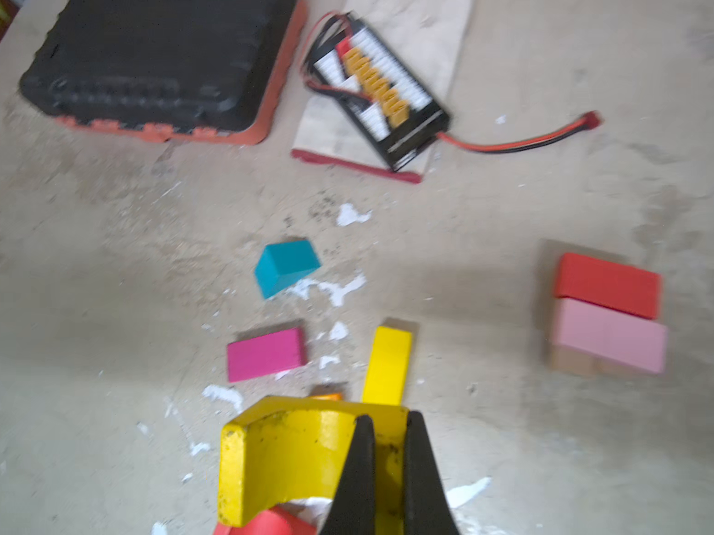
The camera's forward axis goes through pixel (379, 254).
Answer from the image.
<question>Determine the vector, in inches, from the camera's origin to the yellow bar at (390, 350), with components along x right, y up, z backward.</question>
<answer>(0.2, -2.5, -9.1)</answer>
